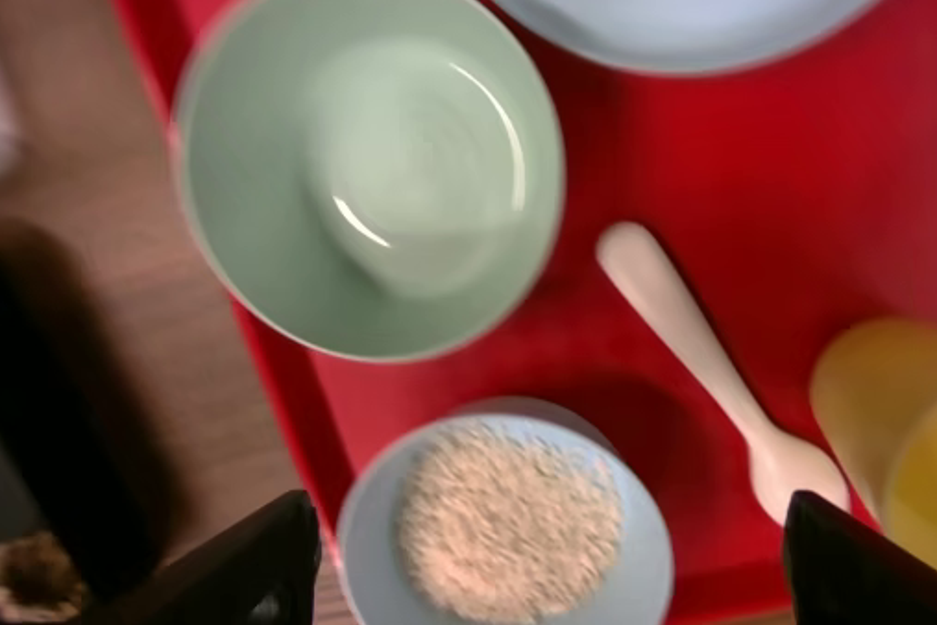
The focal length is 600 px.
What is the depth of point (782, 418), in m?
0.24
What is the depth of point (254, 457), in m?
0.26
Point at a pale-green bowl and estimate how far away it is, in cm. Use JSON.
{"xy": [366, 148], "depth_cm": 22.2}
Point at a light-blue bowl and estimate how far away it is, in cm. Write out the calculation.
Location: (621, 612)
Edges: (340, 519), (662, 519)
Apparent size = 662 − 340 = 322 px
Physical size ≈ 11.8 cm
Depth = focal length × physical size / apparent size = 600 × 11.8 / 322 = 22.0 cm
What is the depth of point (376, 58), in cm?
21.2
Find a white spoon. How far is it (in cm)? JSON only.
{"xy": [795, 466], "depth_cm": 23.8}
